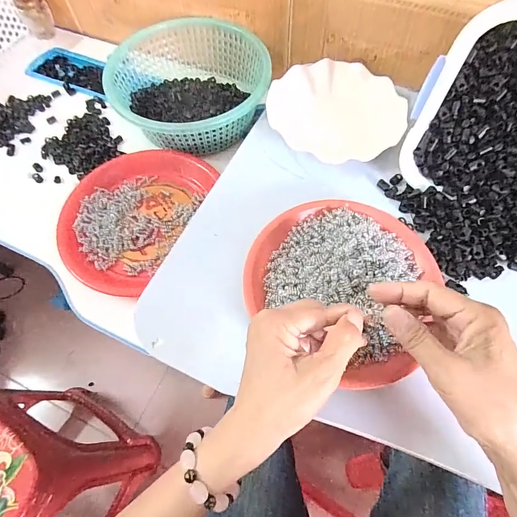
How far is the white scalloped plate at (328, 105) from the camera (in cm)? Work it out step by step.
Edge pixels: (265, 111), (408, 111)
True span ≈ 20.2 cm
Span in pixels = 408 - 265 = 143 px
Focal length ≈ 350 px
Distance = focal length · true span / span in pixels = 350 · 20.2 / 143 = 49.4 cm
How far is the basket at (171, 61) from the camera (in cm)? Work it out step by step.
Edge pixels: (102, 83), (270, 83)
True span ≈ 26.6 cm
Span in pixels = 270 - 102 = 168 px
Distance = focal length · true span / span in pixels = 350 · 26.6 / 168 = 55.4 cm
